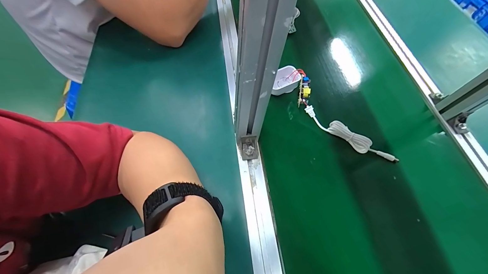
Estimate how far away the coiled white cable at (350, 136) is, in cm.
39.2
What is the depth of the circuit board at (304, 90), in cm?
41.4
